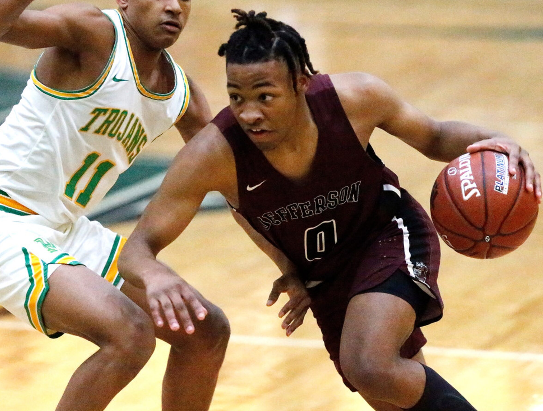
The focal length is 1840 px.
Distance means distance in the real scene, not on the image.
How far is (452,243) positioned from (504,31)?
1965cm

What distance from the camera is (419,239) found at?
23.6ft

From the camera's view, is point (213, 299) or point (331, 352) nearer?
point (331, 352)

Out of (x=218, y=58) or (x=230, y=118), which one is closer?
(x=230, y=118)

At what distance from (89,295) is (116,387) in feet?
1.22

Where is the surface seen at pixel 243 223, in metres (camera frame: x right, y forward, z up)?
(-0.12, 7.61, -0.08)

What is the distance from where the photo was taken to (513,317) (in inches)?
418

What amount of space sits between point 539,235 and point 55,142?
671 cm

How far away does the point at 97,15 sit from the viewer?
22.7 ft

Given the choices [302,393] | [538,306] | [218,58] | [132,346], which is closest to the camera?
[132,346]

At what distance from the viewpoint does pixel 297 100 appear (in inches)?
261

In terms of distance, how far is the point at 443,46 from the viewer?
2485 centimetres

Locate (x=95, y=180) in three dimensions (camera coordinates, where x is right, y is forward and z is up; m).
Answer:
(-0.70, 7.31, 0.10)

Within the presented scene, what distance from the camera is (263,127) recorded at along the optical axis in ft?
20.9

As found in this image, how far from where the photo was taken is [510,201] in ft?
22.2

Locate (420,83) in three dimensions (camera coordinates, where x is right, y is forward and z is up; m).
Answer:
(1.70, 20.90, 1.39)

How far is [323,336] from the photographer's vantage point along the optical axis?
7611 millimetres

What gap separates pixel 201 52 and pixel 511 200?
17.4 metres

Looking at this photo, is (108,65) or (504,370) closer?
(108,65)

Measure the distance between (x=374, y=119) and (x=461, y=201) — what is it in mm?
447

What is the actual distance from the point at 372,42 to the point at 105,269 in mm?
18008

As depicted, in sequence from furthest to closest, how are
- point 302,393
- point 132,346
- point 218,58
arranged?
point 218,58 > point 302,393 > point 132,346

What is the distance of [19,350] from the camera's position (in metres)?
9.84
